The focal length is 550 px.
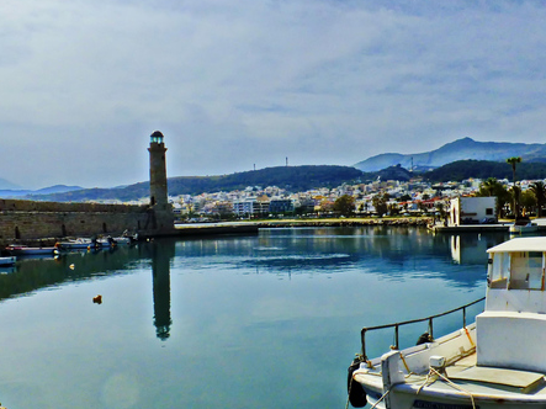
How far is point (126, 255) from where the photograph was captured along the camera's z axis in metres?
48.3

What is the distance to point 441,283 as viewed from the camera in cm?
2509

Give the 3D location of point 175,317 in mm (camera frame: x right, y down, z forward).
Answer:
(-3468, 4088, 19873)

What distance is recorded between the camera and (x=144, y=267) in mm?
38181

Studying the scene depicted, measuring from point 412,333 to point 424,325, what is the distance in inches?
51.5

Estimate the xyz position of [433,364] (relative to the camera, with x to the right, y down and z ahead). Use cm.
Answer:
(208, 208, 686)

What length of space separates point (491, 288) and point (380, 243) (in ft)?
161

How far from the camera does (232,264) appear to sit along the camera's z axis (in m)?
40.0

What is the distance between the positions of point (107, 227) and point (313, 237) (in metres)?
26.2

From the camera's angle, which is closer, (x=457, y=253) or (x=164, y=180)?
(x=457, y=253)

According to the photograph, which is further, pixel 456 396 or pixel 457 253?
pixel 457 253

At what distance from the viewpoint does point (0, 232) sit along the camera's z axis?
1901 inches

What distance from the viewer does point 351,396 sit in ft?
24.0

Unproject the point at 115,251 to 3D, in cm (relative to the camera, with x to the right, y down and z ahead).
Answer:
(-1466, 456, 5264)

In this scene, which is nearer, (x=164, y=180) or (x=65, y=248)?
(x=65, y=248)

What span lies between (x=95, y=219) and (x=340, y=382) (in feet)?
189

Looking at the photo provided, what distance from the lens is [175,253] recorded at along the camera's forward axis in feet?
169

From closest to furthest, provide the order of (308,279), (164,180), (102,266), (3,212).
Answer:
(308,279), (102,266), (3,212), (164,180)

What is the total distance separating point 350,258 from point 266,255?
8243mm

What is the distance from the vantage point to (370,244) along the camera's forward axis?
55076 mm

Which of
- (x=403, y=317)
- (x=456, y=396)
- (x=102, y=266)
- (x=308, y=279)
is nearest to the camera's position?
(x=456, y=396)

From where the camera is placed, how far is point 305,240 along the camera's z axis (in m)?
66.5

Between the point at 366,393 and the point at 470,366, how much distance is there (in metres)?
1.85
